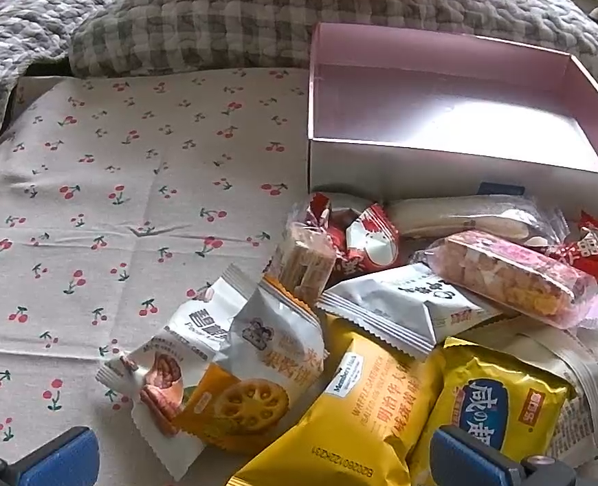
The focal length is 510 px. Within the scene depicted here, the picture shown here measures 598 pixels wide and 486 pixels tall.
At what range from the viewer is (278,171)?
35.7 centimetres

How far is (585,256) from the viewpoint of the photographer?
0.251m

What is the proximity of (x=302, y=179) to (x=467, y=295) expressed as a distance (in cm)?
15.0

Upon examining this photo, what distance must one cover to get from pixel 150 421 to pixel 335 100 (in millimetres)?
299

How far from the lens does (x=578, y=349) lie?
0.690 feet

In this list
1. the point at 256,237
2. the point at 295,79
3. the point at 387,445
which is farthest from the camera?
the point at 295,79

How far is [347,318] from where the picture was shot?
0.226m

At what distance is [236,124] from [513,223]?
0.740ft

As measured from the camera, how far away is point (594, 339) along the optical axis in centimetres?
25.3

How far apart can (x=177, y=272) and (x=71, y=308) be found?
67 millimetres

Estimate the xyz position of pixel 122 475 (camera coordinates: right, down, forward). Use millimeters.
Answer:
(-81, 106, 208)

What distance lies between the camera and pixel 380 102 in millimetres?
412

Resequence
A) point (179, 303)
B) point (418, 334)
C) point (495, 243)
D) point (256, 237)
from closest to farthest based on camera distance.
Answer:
1. point (418, 334)
2. point (495, 243)
3. point (179, 303)
4. point (256, 237)

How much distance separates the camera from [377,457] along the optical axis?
0.565 feet

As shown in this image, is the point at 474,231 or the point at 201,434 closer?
the point at 201,434

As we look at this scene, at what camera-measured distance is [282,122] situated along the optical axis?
397mm

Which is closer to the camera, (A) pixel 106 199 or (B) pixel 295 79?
(A) pixel 106 199

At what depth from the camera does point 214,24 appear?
443mm

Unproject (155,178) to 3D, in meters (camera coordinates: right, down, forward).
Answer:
(-0.102, -0.048, 0.356)

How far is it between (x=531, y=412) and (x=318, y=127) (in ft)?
0.866

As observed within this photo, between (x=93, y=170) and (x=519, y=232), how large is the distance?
0.304 m

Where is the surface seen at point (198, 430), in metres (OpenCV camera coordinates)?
(-0.041, 0.076, 0.194)
